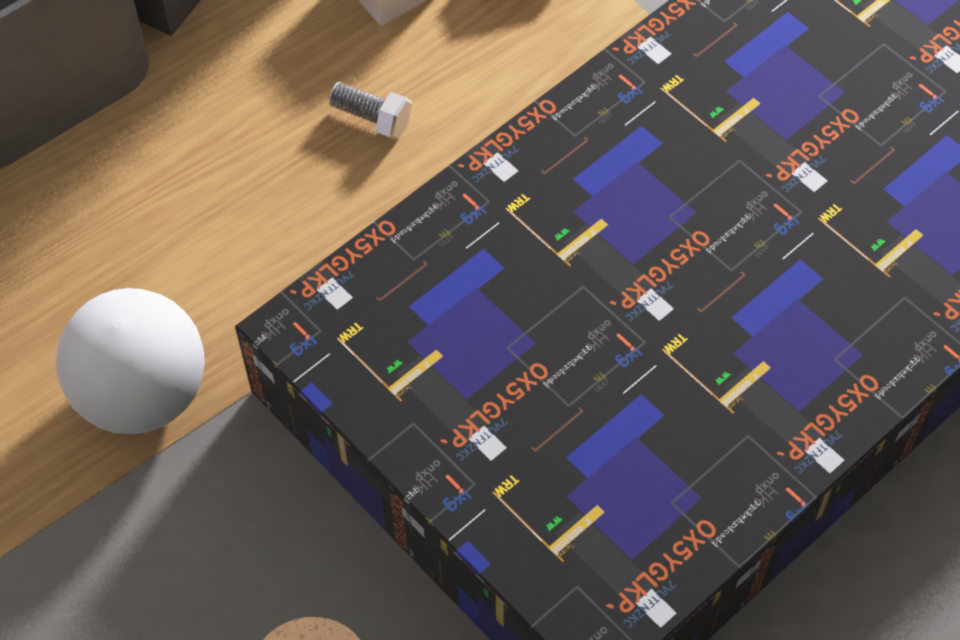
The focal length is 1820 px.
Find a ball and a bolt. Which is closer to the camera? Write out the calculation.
Ball: pixel (130, 361), depth ≈ 68.7 cm
Bolt: pixel (373, 108), depth ≈ 79.5 cm
Depths: 68.7 < 79.5
Closer to the camera: ball
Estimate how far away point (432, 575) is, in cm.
69.3
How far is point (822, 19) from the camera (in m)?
0.764
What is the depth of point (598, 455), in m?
0.663
